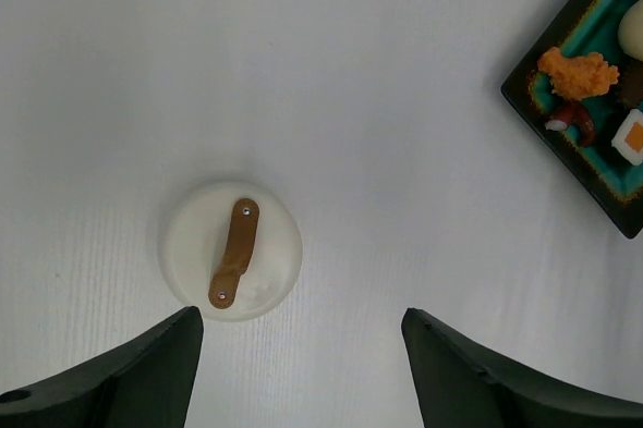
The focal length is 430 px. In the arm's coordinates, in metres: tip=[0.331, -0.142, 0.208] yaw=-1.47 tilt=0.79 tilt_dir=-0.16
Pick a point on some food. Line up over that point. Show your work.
Food: at (582, 76)
Going straight down, the gripper lands at: (248, 267)
Error right in the picture: about 0.270 m
Error up in the picture: about 0.156 m
Picture right, in the arm's axes = (cos(yaw), sin(yaw)) = (cos(-1.47), sin(-1.47)) = (0.101, -0.995)
Picture up, in the arm's axes = (-sin(yaw), cos(yaw)) = (0.995, 0.101)
Move = error right * picture right + error up * picture up = 0.270 * (0.101, -0.995) + 0.156 * (0.995, 0.101) = (0.182, -0.253) m
Goal = tip + move = (0.331, -0.142) + (0.182, -0.253) = (0.513, -0.395) m
Distance to move = sqrt(0.182^2 + (-0.253)^2) = 0.312 m
Already lined up (within 0.02 m)? 0.312 >= 0.02, so no
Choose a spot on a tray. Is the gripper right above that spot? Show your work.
Tray: at (626, 190)
Going straight down, the gripper lands at: (248, 267)
Error right in the picture: about 0.363 m
Error up in the picture: about 0.069 m
Picture right, in the arm's axes = (cos(yaw), sin(yaw)) = (cos(-1.47), sin(-1.47)) = (0.101, -0.995)
Picture up, in the arm's axes = (-sin(yaw), cos(yaw)) = (0.995, 0.101)
Move = error right * picture right + error up * picture up = 0.363 * (0.101, -0.995) + 0.069 * (0.995, 0.101) = (0.105, -0.354) m
Goal = tip + move = (0.331, -0.142) + (0.105, -0.354) = (0.436, -0.496) m
Distance to move = sqrt(0.105^2 + (-0.354)^2) = 0.369 m
Lined up (within 0.02 m)? 0.369 >= 0.02, so no
